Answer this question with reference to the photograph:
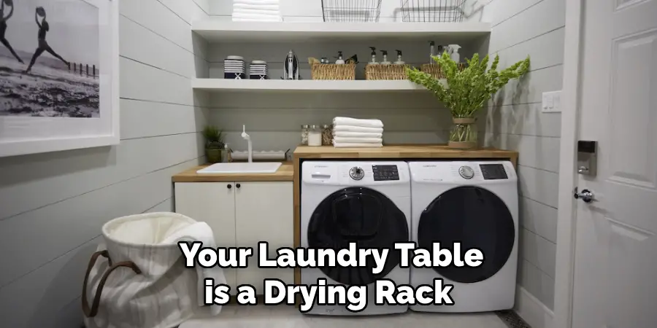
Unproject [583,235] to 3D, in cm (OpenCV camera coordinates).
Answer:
(112, 32, 169)

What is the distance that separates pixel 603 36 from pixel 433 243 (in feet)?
4.04

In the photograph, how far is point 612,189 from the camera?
1.53 metres

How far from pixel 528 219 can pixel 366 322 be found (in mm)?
1066

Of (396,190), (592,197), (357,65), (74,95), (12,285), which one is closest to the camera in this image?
(12,285)

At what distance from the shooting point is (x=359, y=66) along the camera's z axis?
2.89 m

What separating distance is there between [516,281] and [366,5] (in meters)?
2.07

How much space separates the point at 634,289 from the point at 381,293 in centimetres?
113

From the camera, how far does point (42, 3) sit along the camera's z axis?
1.21m

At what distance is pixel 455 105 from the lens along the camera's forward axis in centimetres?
235

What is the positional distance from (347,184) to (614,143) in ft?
3.92

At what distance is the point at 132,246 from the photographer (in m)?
1.23

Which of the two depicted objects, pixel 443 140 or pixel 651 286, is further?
pixel 443 140

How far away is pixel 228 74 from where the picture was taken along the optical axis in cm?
263

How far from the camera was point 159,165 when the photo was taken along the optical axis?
208cm

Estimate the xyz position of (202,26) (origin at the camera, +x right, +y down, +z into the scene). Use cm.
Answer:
(-83, -90, 252)

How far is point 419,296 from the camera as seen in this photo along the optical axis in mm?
2182

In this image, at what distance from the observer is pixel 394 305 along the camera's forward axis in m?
2.17

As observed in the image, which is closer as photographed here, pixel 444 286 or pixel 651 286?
pixel 651 286

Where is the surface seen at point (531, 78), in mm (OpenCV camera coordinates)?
(1084, -457, 2049)

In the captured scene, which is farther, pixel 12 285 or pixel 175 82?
pixel 175 82

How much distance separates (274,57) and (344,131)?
2.82ft

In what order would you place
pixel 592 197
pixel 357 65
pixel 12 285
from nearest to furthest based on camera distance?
pixel 12 285 < pixel 592 197 < pixel 357 65
